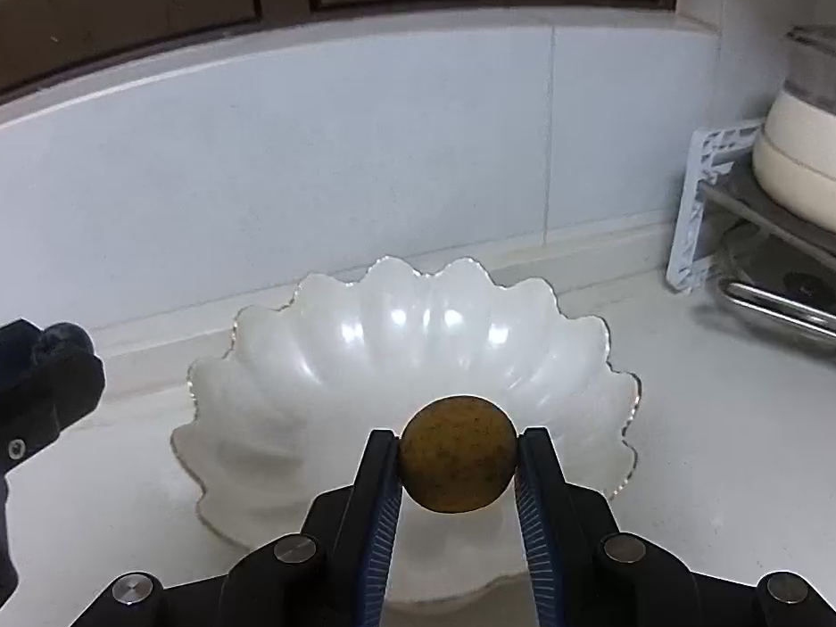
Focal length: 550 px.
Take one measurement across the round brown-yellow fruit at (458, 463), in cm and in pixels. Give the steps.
Real span ≈ 2.6 cm
Endpoints: (458, 396), (458, 513)
Span in pixels = 513 − 396 = 117 px
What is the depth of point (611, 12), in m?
0.444
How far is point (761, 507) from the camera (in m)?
0.309
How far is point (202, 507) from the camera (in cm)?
24.7
